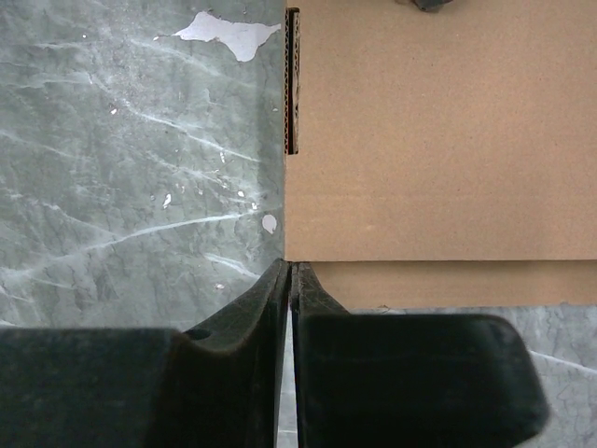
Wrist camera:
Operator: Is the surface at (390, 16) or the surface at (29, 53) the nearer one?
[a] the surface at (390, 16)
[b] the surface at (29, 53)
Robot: a
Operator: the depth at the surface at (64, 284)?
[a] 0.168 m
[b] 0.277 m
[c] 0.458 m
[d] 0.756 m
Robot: a
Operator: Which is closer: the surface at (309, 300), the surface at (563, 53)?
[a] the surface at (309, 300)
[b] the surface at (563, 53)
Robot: a
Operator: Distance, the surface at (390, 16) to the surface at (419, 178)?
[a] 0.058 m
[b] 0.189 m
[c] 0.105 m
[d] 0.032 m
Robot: a
